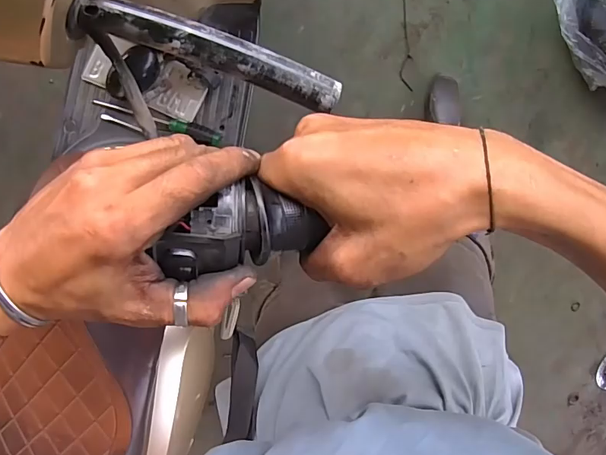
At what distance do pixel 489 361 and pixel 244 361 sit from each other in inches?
10.56

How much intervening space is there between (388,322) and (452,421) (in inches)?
7.45

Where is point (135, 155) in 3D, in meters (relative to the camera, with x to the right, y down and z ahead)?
(-0.071, -0.033, 0.192)

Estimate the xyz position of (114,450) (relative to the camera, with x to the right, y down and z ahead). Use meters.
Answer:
(-0.298, 0.350, 0.637)

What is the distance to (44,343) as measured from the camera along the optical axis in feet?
1.955

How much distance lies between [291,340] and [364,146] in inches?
14.01

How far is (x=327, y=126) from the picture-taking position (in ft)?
0.695

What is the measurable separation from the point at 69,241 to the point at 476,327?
1.452 ft

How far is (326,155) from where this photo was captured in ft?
0.650

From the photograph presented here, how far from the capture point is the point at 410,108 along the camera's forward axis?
1212 mm

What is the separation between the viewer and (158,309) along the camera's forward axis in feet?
0.649

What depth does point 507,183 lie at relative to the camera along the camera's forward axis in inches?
7.21

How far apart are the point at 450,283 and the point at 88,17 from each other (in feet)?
1.576

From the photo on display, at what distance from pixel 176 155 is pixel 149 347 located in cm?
53.6

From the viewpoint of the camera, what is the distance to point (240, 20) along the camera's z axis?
882 millimetres

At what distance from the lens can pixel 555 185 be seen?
184 mm

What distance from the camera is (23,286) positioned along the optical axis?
186 millimetres

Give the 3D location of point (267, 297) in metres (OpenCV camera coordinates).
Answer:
(-0.052, 0.102, 0.678)
